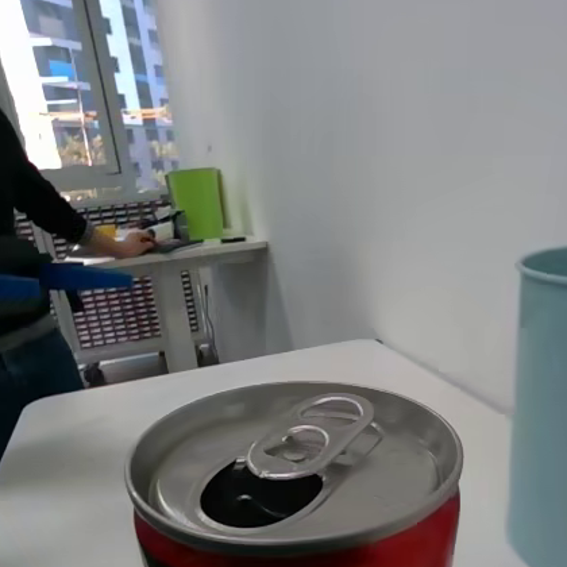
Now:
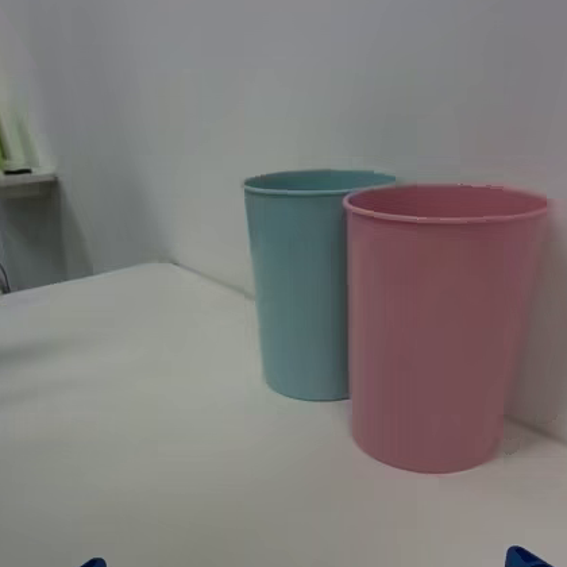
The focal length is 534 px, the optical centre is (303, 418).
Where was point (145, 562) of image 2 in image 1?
out of view
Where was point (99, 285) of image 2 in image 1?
[295, 365]
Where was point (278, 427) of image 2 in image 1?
out of view
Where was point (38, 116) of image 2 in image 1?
[259, 188]
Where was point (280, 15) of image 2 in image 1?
out of view
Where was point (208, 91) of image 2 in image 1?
[451, 147]
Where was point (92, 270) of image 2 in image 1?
[290, 337]
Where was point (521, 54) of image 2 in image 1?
out of view
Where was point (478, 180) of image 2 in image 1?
out of view
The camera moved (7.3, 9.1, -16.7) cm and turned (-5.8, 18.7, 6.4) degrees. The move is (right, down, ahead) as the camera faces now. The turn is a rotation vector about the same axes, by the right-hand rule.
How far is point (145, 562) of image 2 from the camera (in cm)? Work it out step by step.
Match in image 1: out of view, so can't triangulate
Depth ≈ 39.8 cm
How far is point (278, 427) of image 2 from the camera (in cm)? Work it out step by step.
Match in image 1: out of view, so can't triangulate
Depth ≈ 55.5 cm
